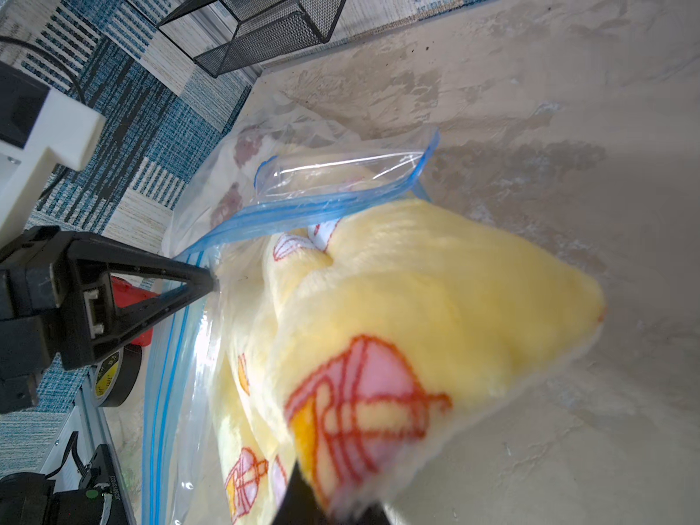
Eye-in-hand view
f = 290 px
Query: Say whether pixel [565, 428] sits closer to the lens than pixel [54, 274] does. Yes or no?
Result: no
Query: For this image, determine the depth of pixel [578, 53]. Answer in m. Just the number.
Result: 0.269
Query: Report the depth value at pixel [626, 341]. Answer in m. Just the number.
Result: 0.189
